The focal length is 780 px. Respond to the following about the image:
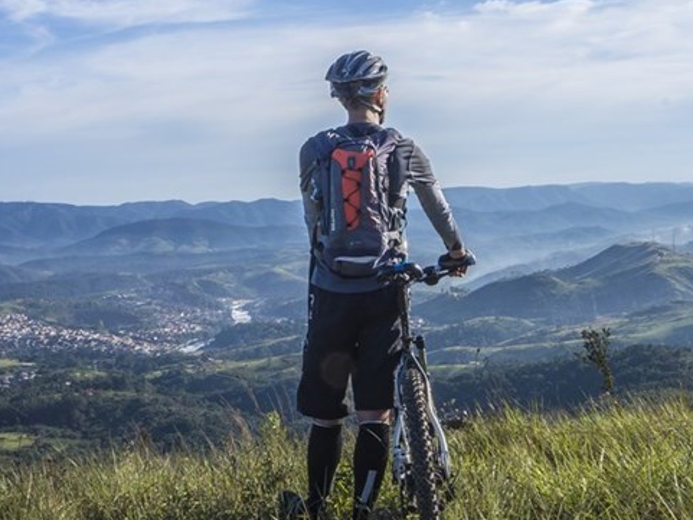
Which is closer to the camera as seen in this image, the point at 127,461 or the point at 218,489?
the point at 218,489

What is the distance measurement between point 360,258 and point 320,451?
4.03 feet

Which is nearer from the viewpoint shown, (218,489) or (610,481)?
(610,481)

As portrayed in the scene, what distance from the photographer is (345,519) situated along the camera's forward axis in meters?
4.54

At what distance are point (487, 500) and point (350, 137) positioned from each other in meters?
2.18

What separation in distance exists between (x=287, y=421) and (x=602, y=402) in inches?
112

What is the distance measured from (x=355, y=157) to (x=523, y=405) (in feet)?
12.0

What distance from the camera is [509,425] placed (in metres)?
6.04

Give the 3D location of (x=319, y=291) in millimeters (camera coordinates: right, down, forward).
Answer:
(-159, 185, 4599)

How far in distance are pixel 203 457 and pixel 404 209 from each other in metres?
2.98

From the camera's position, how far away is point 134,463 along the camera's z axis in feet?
20.5

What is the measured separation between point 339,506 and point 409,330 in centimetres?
116

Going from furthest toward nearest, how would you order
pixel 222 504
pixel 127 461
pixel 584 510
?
pixel 127 461 > pixel 222 504 > pixel 584 510

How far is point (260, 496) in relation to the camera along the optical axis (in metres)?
4.92

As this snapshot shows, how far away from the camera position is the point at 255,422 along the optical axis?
24.3 feet

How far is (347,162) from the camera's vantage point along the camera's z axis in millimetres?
4436

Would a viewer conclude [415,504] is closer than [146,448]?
Yes

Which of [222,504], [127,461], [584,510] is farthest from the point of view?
[127,461]

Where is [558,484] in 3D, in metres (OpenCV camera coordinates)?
(1.20, 1.27, 4.39)

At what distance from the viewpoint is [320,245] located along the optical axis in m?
4.60

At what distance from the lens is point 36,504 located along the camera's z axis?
5170 millimetres

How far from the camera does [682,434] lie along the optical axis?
508cm

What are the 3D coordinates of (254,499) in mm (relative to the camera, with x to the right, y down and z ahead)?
(-574, 1496, 4921)
